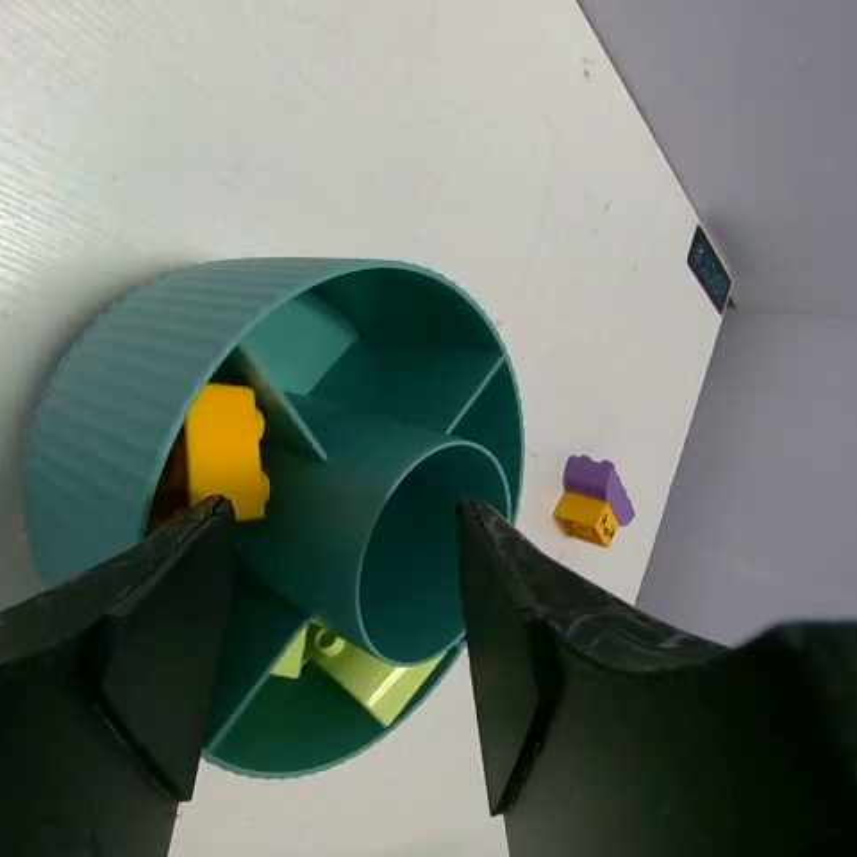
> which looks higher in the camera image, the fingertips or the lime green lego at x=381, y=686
The fingertips
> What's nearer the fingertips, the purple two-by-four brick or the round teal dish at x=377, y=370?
The round teal dish
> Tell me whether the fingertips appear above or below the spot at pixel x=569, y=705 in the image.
Above
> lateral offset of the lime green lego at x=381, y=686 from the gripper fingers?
Right by 9 millimeters
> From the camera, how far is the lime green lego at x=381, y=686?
221 millimeters
